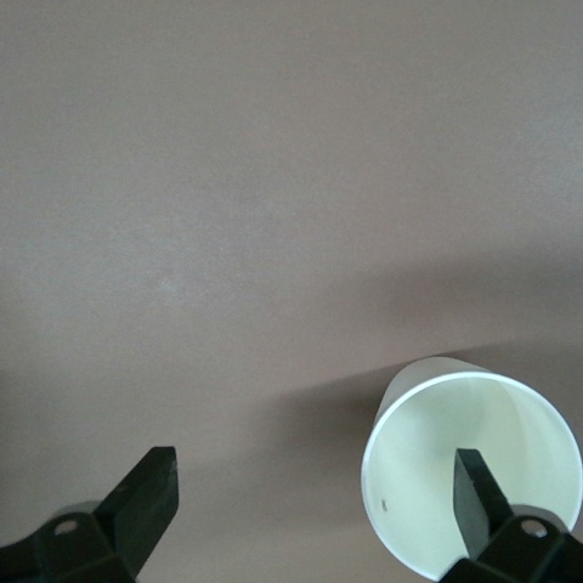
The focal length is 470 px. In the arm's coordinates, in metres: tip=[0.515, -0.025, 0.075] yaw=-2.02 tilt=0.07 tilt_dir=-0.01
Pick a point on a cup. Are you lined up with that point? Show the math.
Cup: at (442, 406)
Spot straight below the gripper: (330, 412)
Gap right in the image ≈ 0.058 m
Gap up in the image ≈ 0.004 m
Image right, in the arm's axes = (cos(yaw), sin(yaw)) = (cos(-2.02), sin(-2.02)) = (-0.434, -0.901)
Image up, in the arm's axes = (-sin(yaw), cos(yaw)) = (0.901, -0.434)
Move = gap right * image right + gap up * image up = 0.058 * (-0.434, -0.901) + 0.004 * (0.901, -0.434) = (-0.022, -0.054) m
Target = tip + move = (0.515, -0.025) + (-0.022, -0.054) = (0.493, -0.079) m
Length of the move = sqrt((-0.022)^2 + (-0.054)^2) = 0.058 m
Lined up (within 0.02 m)? 0.058 >= 0.02, so no
